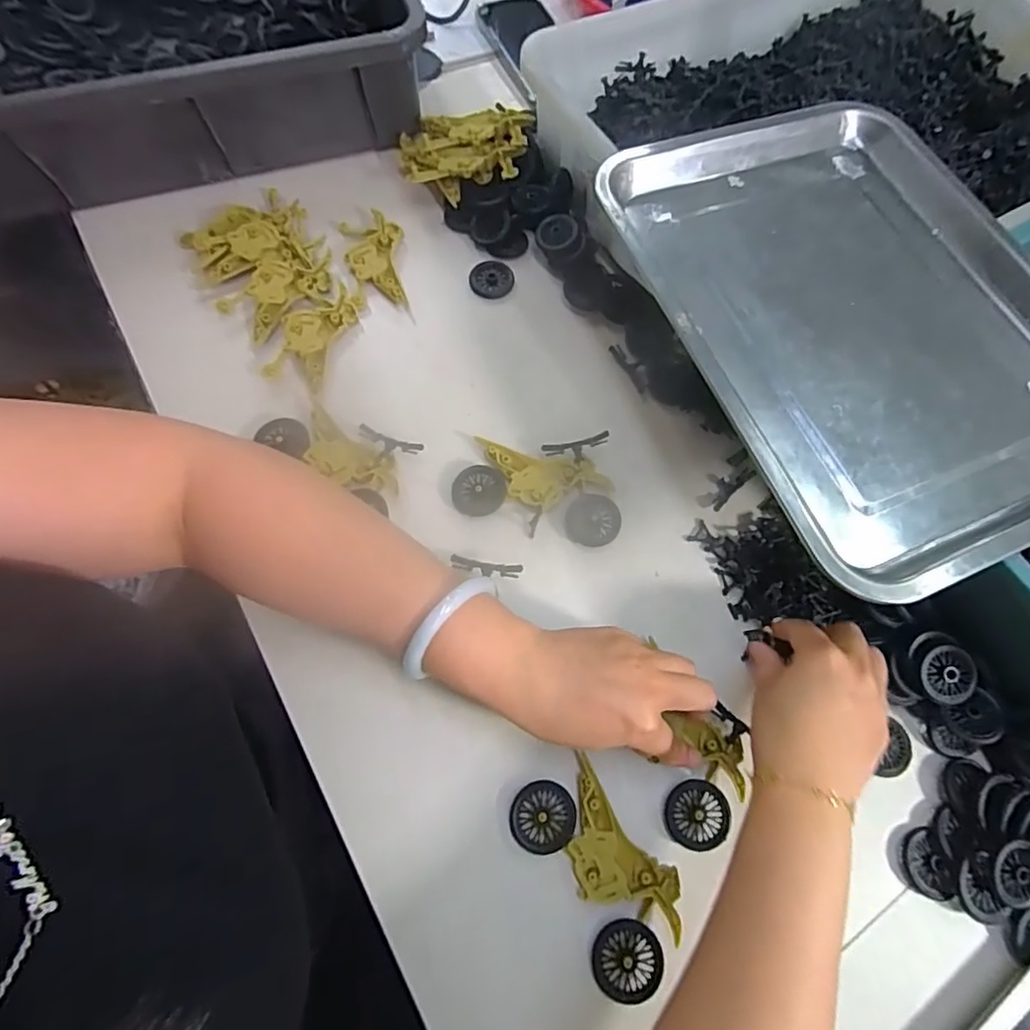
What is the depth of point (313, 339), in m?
0.46
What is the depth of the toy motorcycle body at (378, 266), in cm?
49.9
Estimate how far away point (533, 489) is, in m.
0.42
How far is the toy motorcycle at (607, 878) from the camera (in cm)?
33.6
